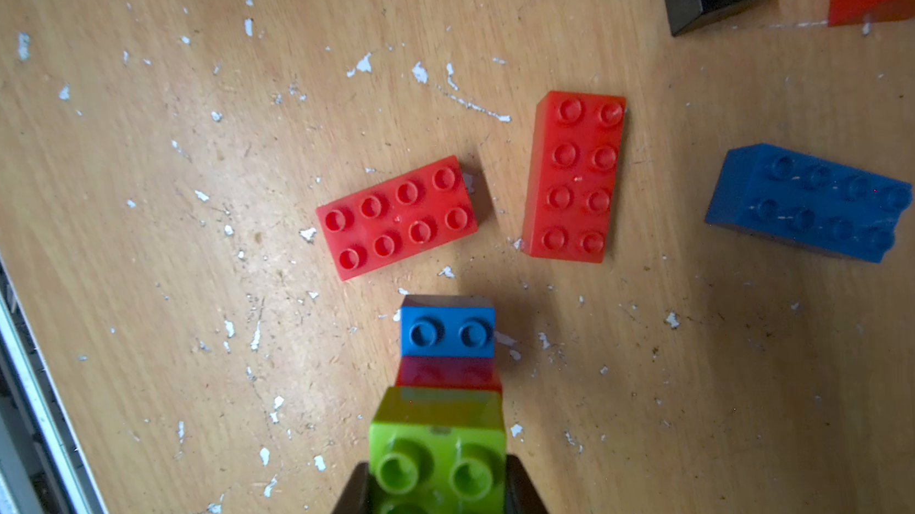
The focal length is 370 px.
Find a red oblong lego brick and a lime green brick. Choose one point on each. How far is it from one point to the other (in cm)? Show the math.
Red oblong lego brick: pixel (408, 214), depth ≈ 15.5 cm
Lime green brick: pixel (437, 431), depth ≈ 8.0 cm
Offset across the image ≈ 5.5 cm
Depth offset = 15.5 - 8.0 = 7.5 cm
Total distance = sqrt(offset across the image^2 + depth offset^2) = sqrt(5.5^2 + 7.5^2) = 9.3 cm
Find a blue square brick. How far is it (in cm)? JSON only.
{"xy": [786, 196], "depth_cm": 14.8}
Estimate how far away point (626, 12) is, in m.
0.159
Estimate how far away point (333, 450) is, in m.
0.192
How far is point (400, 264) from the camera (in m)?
0.178
